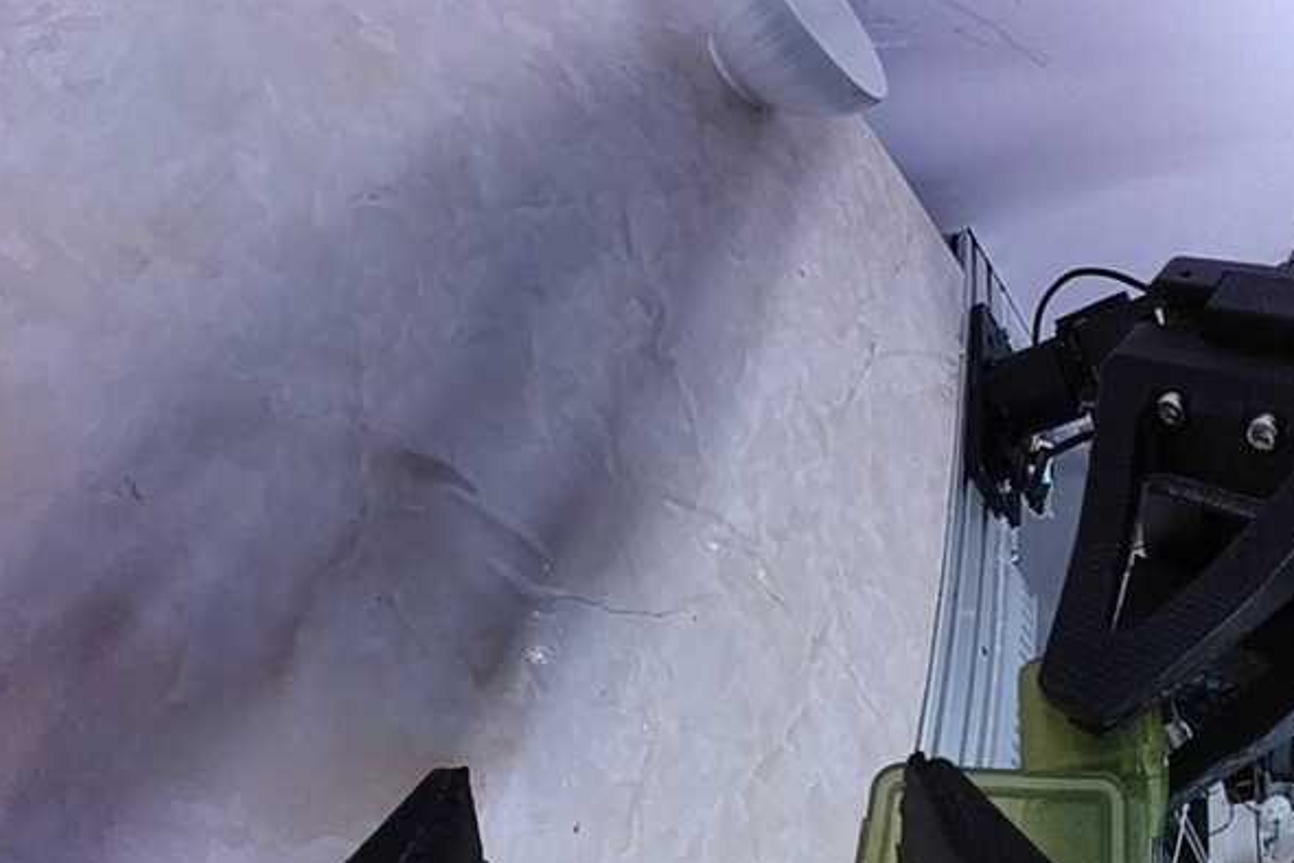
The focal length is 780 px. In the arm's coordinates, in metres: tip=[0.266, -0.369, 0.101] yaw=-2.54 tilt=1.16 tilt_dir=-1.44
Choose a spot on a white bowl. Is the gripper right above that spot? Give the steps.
White bowl: at (789, 44)
Where the gripper would land: (389, 793)
Offset right in the picture ≈ 0.120 m
Offset up in the picture ≈ 0.328 m
Picture right, in the arm's axes = (cos(yaw), sin(yaw)) = (cos(-2.54), sin(-2.54)) = (-0.824, -0.566)
Picture up, in the arm's axes = (-sin(yaw), cos(yaw)) = (0.566, -0.824)
Move = offset right × picture right + offset up × picture up = 0.120 × (-0.824, -0.566) + 0.328 × (0.566, -0.824) = (0.087, -0.338) m
New position = tip + move = (0.266, -0.369) + (0.087, -0.338) = (0.353, -0.707) m
Length of the move = √(0.087² + (-0.338)²) = 0.349 m
Lined up (within 0.02 m)? 0.349 ≥ 0.02, so no
